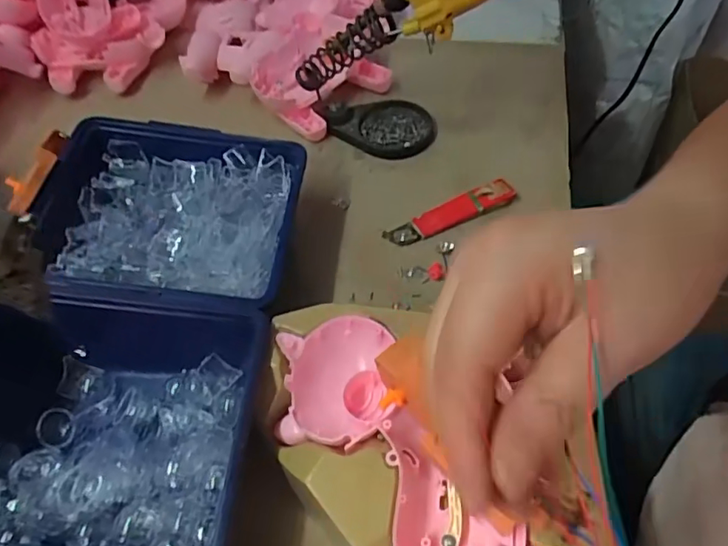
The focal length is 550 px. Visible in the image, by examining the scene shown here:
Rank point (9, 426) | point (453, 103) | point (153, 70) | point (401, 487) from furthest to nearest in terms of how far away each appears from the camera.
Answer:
1. point (153, 70)
2. point (453, 103)
3. point (9, 426)
4. point (401, 487)

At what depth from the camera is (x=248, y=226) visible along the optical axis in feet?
1.25

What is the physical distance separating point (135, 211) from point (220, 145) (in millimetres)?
76

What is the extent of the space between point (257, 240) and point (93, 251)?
4.11 inches

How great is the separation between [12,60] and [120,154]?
0.23 m

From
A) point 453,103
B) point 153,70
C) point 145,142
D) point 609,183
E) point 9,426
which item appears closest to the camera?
point 9,426

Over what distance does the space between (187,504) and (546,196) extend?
0.34m

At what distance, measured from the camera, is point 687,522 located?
30.1 centimetres

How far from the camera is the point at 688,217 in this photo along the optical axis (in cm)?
17.3

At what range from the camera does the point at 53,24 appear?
513 millimetres

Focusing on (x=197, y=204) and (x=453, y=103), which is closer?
(x=197, y=204)

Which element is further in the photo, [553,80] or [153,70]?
[153,70]

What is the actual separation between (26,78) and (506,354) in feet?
1.82

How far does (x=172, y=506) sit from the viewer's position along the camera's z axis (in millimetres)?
288

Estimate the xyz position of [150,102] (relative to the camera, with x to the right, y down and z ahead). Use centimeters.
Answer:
(-22.4, -17.9, 57.2)

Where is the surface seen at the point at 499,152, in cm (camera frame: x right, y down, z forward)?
(11.3, -10.2, 45.9)

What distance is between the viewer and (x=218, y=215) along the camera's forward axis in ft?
1.25

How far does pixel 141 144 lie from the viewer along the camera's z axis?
1.307 feet

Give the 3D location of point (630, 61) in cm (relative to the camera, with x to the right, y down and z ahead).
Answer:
(37.3, -29.5, 76.3)

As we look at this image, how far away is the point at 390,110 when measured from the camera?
489 millimetres

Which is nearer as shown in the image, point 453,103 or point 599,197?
point 453,103

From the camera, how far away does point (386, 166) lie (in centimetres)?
45.8

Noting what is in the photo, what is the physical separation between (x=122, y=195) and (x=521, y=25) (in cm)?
44.4
